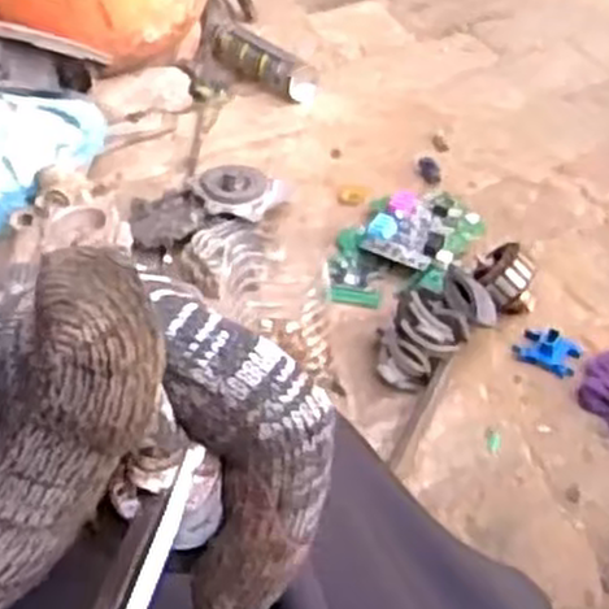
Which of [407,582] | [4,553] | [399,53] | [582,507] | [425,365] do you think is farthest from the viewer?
[399,53]

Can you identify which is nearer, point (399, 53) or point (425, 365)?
point (425, 365)

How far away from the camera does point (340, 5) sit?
4.909 feet

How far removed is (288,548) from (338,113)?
113.6cm

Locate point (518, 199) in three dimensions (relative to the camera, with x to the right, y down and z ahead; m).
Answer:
(0.241, -0.118, 1.130)

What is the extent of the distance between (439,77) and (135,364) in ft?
4.039

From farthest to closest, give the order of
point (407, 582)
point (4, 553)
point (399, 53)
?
1. point (399, 53)
2. point (407, 582)
3. point (4, 553)

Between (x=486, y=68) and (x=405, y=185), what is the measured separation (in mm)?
275

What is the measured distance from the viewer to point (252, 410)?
0.639 ft

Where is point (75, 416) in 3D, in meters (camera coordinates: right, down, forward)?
(-0.036, 0.017, 0.162)

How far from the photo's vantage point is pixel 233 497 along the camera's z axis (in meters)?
0.201

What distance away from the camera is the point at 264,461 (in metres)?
0.197

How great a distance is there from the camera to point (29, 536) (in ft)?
0.609

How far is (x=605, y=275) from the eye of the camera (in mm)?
1021

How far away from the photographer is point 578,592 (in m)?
0.800

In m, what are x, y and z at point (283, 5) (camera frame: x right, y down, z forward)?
(-0.032, -0.456, 1.520)

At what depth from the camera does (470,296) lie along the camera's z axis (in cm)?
95.8

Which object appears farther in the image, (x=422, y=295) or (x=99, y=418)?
(x=422, y=295)

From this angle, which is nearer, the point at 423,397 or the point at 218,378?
the point at 218,378

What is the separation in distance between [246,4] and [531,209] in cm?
61.5

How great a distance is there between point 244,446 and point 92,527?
49mm

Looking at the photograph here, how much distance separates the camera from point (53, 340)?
150 millimetres
